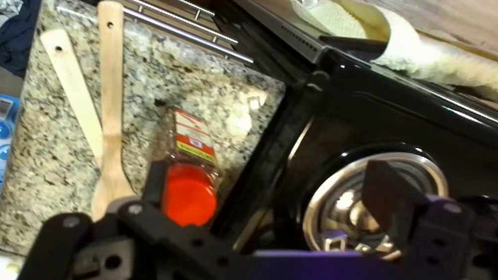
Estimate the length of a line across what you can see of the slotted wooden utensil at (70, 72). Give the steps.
True size ≈ 13.5 cm
Opposite edges: (51, 30), (102, 143)
Size in pixels = sqrt((102 - 51)^2 + (143 - 30)^2) = 124 px
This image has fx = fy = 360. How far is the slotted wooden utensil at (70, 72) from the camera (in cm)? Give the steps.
Depth = focal length * true size / size in pixels = 360 * 13.5 / 124 = 39.2 cm
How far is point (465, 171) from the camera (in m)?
0.44
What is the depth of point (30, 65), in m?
0.39
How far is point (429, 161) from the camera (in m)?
0.41
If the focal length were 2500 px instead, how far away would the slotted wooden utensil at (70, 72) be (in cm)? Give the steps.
Depth = focal length * true size / size in pixels = 2500 * 13.5 / 124 = 272.2 cm
